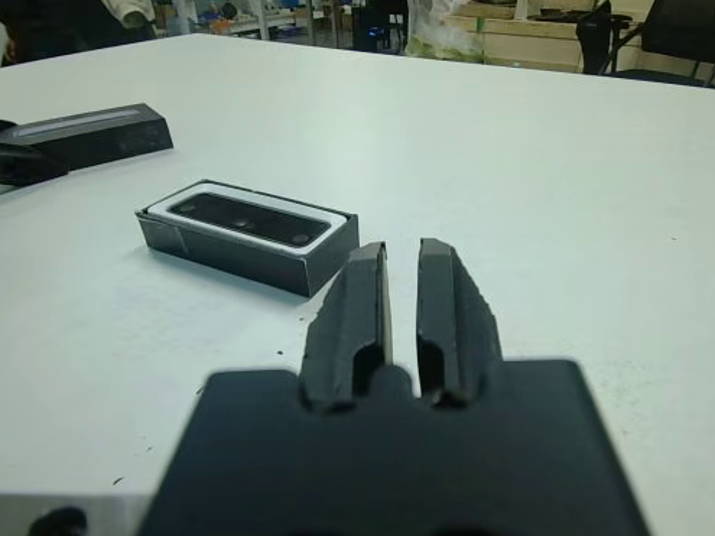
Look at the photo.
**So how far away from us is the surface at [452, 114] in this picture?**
approx. 43.7 cm

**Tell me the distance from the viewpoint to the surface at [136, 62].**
approx. 68.2 cm

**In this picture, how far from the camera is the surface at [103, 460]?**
approx. 14.1 cm

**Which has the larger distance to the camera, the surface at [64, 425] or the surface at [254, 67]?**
the surface at [254, 67]

